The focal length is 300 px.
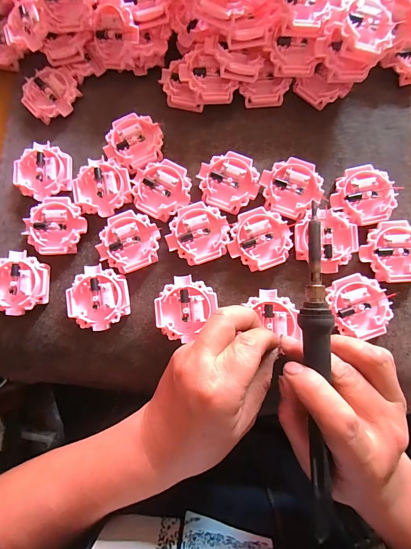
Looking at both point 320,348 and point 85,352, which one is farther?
point 85,352

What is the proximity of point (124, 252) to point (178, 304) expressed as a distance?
67 millimetres

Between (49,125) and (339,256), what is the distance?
0.307 metres

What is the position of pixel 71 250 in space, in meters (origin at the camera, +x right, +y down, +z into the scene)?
(-0.121, -0.022, 0.274)

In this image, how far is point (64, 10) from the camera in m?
0.273

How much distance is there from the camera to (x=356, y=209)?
263mm

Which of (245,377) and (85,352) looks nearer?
(245,377)

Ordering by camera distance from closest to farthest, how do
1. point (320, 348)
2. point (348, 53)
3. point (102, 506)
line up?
point (320, 348)
point (102, 506)
point (348, 53)

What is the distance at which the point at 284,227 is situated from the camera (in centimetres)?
26.5

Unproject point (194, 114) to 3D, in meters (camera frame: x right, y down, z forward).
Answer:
(-0.011, -0.158, 0.297)

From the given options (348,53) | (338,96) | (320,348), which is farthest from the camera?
(338,96)

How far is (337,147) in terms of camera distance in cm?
28.8

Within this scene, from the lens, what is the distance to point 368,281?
0.253 meters

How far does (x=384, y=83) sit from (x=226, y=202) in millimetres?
203

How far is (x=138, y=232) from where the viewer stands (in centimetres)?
26.7

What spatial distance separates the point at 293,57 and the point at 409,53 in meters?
0.116

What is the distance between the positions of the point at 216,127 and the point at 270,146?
0.184 ft

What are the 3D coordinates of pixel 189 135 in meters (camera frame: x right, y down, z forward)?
(-0.015, -0.136, 0.296)

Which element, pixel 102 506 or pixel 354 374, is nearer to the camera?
pixel 354 374

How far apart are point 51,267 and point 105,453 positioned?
16.4 cm

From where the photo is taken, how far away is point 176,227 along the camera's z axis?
0.870 ft

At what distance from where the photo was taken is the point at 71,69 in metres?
0.298

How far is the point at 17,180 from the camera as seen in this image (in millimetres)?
282
